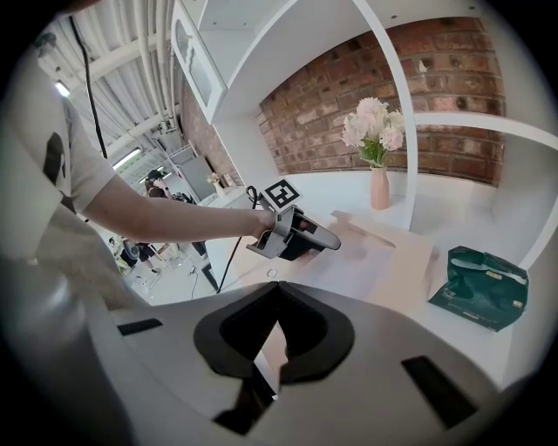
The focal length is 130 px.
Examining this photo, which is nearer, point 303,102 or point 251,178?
point 303,102

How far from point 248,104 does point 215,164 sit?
175.5 cm

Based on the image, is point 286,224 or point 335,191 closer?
point 286,224

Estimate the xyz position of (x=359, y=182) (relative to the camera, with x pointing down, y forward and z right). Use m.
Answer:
(-0.143, 0.442, 0.297)

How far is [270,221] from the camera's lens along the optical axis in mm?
258

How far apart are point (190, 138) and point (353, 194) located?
332.9 centimetres

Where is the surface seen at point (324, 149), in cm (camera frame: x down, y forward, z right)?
(-32.9, 54.9, 20.5)

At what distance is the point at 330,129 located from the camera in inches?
18.18

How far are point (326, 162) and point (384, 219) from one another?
400 mm

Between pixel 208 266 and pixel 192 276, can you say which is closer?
pixel 208 266

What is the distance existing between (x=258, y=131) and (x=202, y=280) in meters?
1.974

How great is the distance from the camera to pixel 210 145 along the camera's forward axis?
5.334ft

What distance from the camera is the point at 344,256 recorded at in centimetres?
28.0

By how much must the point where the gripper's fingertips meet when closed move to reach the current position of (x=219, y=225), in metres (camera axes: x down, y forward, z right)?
(-0.044, 0.134, -0.110)

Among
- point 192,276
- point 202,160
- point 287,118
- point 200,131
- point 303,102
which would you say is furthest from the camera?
point 202,160

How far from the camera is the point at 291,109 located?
0.517m

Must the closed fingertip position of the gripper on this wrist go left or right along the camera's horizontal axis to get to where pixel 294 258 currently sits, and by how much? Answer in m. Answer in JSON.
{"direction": "right", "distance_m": 0.038}

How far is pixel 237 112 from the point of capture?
54.0cm

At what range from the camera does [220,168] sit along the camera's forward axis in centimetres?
194.3

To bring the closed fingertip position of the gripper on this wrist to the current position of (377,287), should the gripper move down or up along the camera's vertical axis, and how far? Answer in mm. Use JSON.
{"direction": "down", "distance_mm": 70}

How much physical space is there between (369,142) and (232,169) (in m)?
1.642

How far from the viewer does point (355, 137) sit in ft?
0.720

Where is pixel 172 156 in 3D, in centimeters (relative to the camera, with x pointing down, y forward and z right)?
(-137.1, 218.0, -230.0)

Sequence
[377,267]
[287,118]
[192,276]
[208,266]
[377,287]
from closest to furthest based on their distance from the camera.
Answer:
[377,287] < [377,267] < [287,118] < [208,266] < [192,276]

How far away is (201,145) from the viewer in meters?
1.951

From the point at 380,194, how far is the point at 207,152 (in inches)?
95.46

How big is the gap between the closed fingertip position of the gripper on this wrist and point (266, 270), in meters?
0.253
